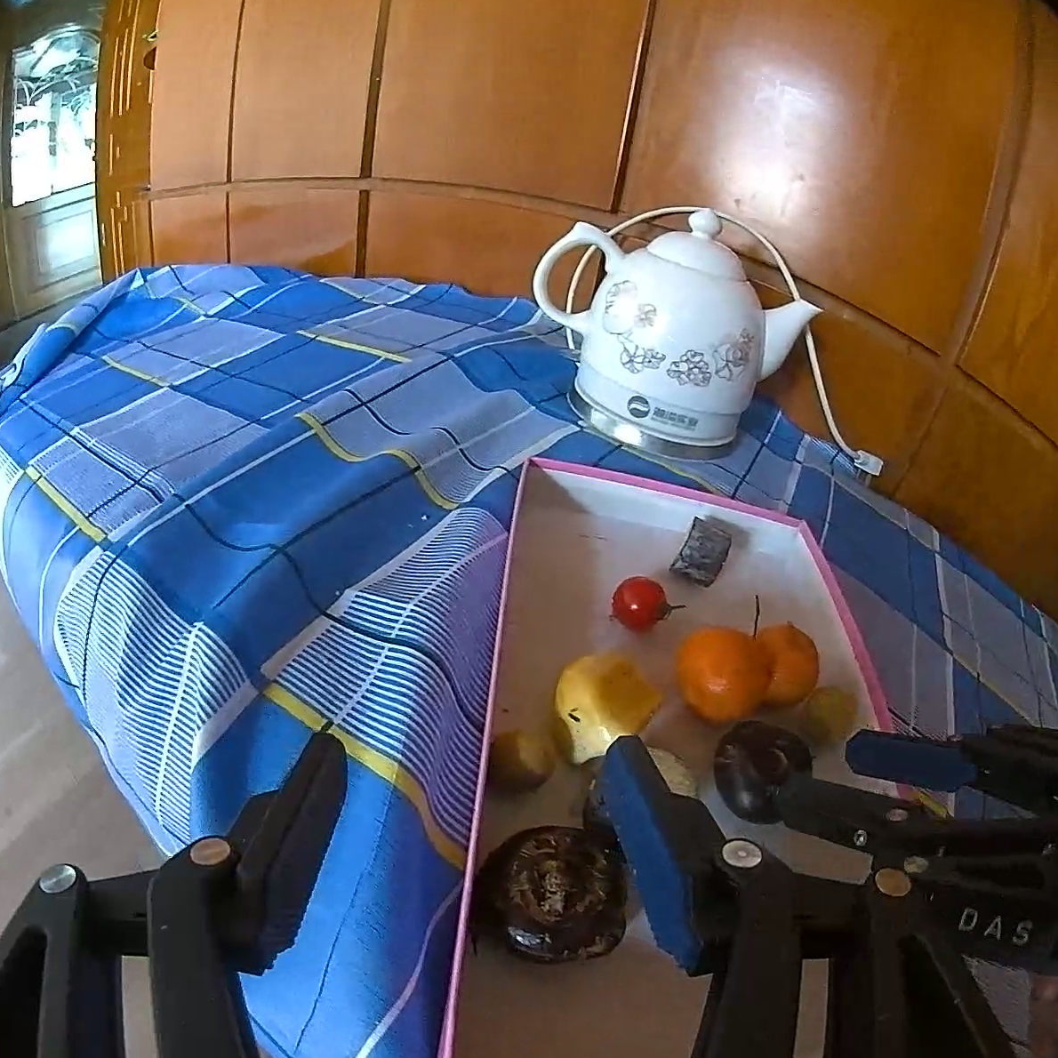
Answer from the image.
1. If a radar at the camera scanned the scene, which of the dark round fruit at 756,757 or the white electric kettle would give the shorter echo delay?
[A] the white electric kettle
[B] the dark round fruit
B
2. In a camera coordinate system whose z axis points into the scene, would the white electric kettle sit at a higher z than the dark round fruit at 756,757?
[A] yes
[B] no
A
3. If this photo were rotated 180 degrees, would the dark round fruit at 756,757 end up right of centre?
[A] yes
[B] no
B
